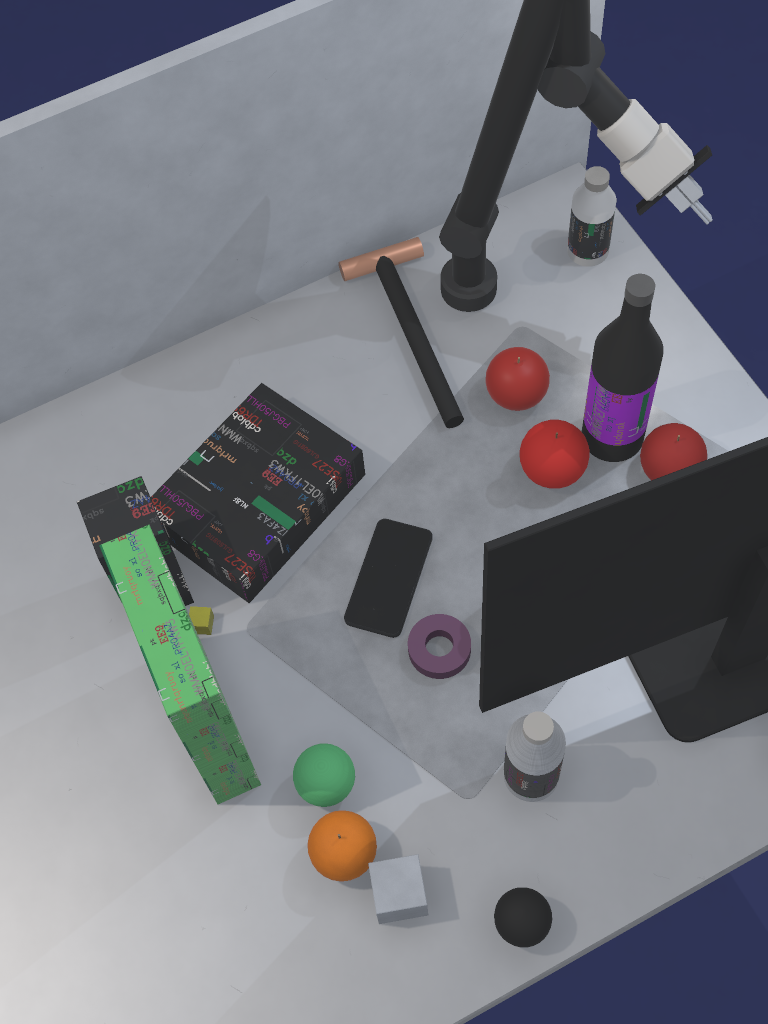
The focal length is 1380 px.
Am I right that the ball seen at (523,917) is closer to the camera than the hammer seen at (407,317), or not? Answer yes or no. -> Yes
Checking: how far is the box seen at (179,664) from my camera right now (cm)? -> ~127 centimeters
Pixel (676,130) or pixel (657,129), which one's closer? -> Pixel (657,129)
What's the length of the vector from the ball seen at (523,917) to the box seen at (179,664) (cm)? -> ~43 centimeters
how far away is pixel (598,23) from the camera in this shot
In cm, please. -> ~168 centimeters
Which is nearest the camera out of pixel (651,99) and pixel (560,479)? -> Pixel (560,479)
